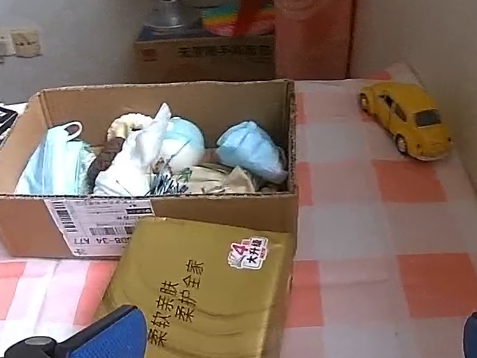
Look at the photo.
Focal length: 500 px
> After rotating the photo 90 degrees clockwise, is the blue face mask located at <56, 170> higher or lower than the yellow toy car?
higher
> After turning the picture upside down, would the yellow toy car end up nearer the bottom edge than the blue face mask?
yes
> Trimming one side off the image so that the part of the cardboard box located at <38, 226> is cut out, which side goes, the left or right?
left
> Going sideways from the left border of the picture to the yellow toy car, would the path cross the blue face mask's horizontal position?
yes
